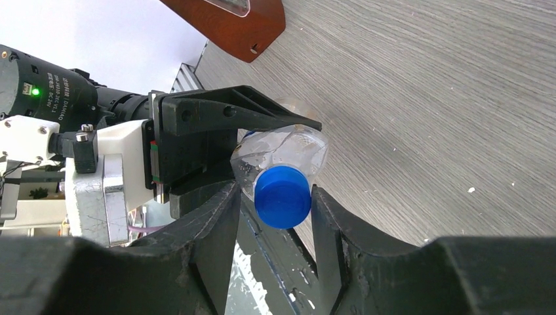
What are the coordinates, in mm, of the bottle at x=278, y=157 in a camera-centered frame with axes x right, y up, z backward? (-1, 1, -210)
